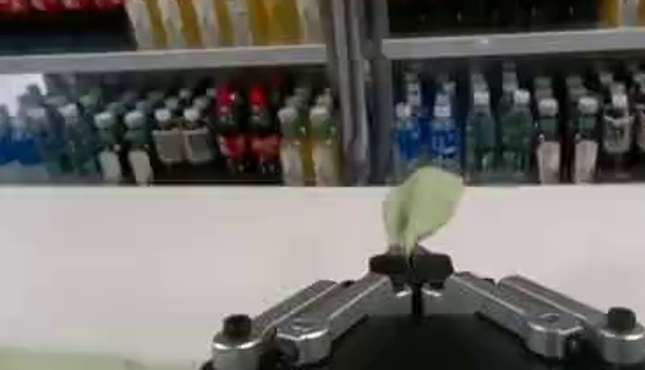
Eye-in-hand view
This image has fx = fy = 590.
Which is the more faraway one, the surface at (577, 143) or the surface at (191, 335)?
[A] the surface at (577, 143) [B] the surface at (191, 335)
A
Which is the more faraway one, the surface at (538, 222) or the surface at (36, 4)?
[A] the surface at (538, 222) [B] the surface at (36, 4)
B
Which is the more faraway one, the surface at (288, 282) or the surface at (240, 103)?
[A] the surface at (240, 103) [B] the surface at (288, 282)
A
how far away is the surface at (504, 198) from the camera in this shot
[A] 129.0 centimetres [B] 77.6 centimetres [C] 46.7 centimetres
C
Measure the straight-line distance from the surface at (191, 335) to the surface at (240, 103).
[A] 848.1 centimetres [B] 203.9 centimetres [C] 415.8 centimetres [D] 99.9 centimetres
D
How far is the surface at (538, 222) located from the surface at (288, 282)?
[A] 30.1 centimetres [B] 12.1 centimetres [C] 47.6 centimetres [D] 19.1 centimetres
D
